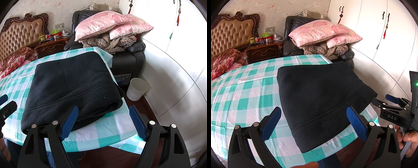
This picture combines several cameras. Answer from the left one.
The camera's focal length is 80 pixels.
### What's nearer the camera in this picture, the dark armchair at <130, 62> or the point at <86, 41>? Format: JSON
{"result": "point at <86, 41>"}

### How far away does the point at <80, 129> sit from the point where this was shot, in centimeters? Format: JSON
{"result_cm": 17.3}

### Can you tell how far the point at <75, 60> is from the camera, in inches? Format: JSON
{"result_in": 9.8}

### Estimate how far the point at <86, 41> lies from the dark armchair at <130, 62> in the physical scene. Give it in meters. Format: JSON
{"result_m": 0.447}

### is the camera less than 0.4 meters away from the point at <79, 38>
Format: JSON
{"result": false}

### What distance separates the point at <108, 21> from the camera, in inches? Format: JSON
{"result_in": 20.5}

